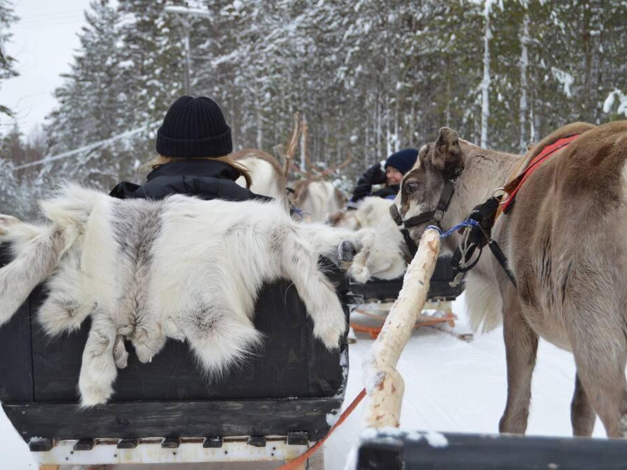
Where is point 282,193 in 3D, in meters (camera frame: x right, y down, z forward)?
(-0.30, -0.41, 5.39)

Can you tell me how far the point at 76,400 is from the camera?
2.17 m

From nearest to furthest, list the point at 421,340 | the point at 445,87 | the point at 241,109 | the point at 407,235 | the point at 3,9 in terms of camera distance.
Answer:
the point at 407,235
the point at 421,340
the point at 3,9
the point at 445,87
the point at 241,109

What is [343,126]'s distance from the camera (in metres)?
30.5

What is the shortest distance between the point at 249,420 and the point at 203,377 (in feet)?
0.88

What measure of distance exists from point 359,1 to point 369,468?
25144mm

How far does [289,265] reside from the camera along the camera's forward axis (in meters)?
2.09

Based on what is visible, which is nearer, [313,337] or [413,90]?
[313,337]

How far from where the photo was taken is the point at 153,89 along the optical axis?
31991 millimetres

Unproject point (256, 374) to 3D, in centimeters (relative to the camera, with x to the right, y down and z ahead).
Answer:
(-23, 56, 220)

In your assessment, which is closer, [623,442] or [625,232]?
[623,442]

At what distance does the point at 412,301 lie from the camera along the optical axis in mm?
1798

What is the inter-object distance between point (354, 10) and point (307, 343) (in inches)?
958

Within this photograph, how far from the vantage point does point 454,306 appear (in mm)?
8345

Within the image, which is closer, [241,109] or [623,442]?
[623,442]

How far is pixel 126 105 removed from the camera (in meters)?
36.6

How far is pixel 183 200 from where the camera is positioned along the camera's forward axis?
2221 millimetres

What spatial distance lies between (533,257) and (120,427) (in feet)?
5.92

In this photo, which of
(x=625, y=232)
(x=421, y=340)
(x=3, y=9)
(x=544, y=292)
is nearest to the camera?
(x=625, y=232)

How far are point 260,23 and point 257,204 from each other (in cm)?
3031

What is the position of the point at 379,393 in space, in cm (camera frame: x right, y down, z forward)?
(15, 37, 127)

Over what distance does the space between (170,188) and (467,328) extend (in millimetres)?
5057

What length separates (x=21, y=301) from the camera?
2014 mm
